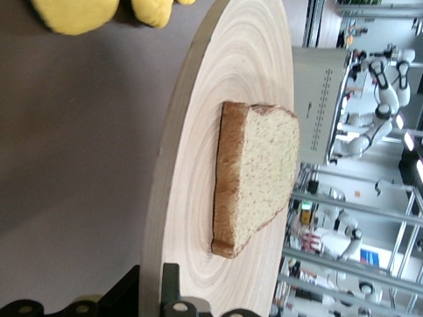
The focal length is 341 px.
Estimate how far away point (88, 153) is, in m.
0.270
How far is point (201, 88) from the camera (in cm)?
18.3
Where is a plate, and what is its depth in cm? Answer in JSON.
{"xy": [240, 95], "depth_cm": 23.0}
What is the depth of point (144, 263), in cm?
12.6
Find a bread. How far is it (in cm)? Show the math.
Location: (261, 168)
Edge pixels: (249, 240), (262, 104)
Size in pixels = √((262 − 249)² + (240 − 104)²) = 137 px
Physical size ≈ 9.6 cm
Depth = focal length × physical size ÷ size in pixels = 341 × 9.6 ÷ 137 = 23.9 cm
